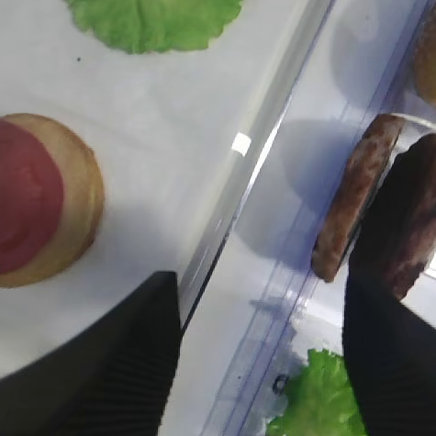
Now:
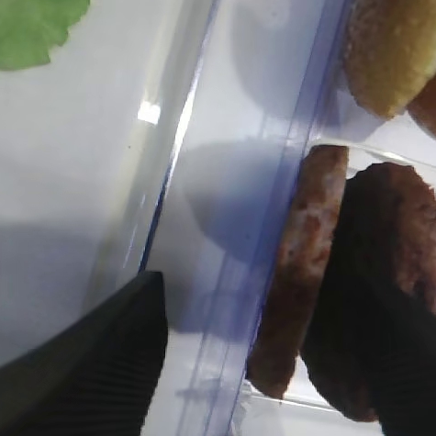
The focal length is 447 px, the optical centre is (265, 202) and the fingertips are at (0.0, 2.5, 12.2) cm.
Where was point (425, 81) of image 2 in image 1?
out of view
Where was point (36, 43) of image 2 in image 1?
[201, 34]
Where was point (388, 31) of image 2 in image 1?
out of view
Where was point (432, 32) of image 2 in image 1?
out of view
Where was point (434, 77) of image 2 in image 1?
out of view
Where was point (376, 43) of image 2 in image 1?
[433, 45]
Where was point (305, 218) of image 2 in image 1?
[368, 143]
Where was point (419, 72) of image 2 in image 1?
out of view
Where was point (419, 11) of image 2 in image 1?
out of view
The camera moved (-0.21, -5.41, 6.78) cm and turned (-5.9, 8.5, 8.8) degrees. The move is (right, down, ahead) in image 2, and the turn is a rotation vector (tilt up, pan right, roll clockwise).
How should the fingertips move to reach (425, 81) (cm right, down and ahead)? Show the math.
In image 1: out of view, so can't triangulate
Estimated depth ≈ 13.9 cm
Right of the camera = (x − centre x) × depth / focal length = (425 − 265) × 13.9 / 447 = 5.0 cm
Down from the camera = (y − centre y) × depth / focal length = (81 − 202) × 13.9 / 447 = -3.8 cm
Offset = (right, down, depth) − fingertips = (5.0, -3.8, 13.9) − (0.0, 2.5, 12.2) = (5.0, -6.3, 1.7) cm
Is that point where the fingertips would close? no
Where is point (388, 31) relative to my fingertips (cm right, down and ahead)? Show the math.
In image 1: out of view, so can't triangulate
Estimated depth ≈ 14.1 cm
Right of the camera = (x − centre x) × depth / focal length = (388 − 265) × 14.1 / 447 = 3.9 cm
Down from the camera = (y − centre y) × depth / focal length = (31 − 202) × 14.1 / 447 = -5.4 cm
Offset = (right, down, depth) − fingertips = (3.9, -5.4, 14.1) − (0.0, 2.5, 12.2) = (3.9, -7.9, 1.9) cm
Is that point where the fingertips would close? no
